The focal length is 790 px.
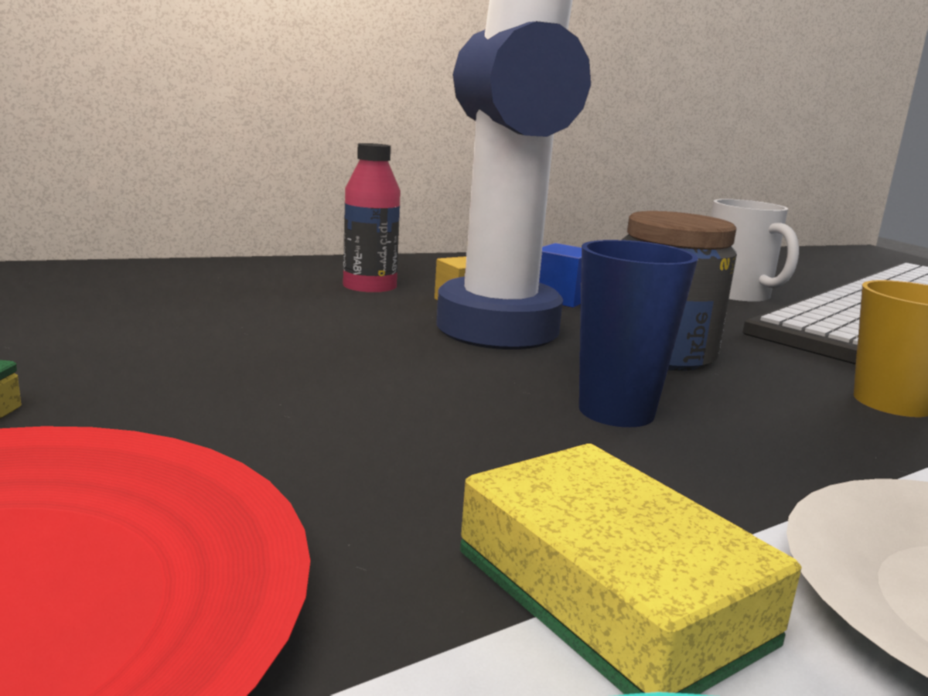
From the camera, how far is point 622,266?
43.4 cm

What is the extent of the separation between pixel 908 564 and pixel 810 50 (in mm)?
879

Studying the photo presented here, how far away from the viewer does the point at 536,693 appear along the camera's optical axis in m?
0.258

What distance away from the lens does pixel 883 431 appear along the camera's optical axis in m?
0.493

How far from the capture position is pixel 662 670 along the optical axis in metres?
0.245

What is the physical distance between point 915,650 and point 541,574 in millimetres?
130

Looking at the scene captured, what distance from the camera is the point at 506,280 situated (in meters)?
0.595

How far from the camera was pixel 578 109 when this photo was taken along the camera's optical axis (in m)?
0.556

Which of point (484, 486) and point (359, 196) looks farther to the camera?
point (359, 196)

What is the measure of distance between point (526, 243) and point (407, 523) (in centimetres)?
29.3

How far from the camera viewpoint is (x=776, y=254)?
2.594 feet

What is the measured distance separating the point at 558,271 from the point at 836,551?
42.6cm

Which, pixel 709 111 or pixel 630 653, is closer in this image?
pixel 630 653

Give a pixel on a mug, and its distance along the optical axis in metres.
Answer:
(758, 247), 0.776 metres

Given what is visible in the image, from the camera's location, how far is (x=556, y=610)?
28.3cm

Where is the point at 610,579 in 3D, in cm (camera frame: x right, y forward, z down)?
(4.8, 26.0, 7.7)

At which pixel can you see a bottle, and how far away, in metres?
(371,222), 0.706 metres

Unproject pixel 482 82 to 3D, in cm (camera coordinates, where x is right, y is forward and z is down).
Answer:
(1.3, 54.5, -18.4)

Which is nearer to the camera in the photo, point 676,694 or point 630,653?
point 676,694
